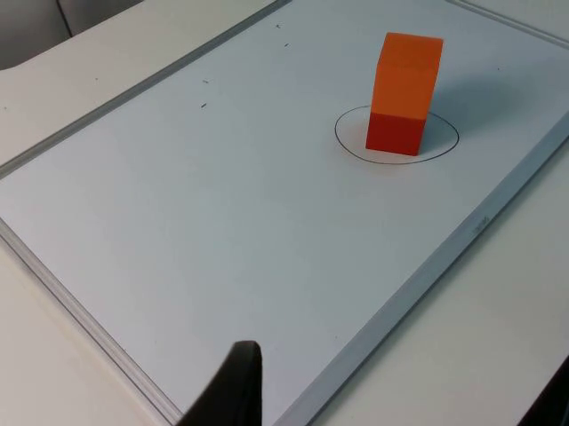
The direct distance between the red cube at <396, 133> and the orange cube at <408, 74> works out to 6.7 centimetres.
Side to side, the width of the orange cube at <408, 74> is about 5.1 centimetres.
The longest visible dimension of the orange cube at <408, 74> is 10.8 centimetres.
